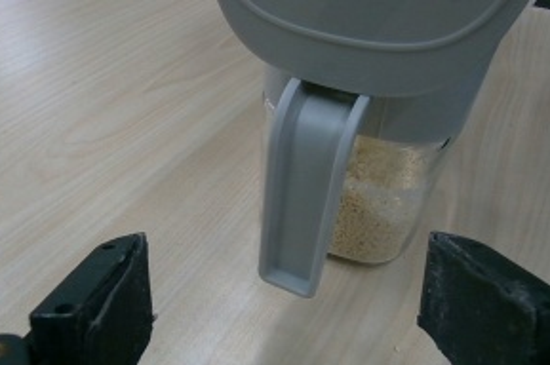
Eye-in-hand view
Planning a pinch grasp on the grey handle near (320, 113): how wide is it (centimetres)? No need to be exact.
2cm
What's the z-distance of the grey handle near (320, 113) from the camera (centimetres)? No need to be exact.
11cm
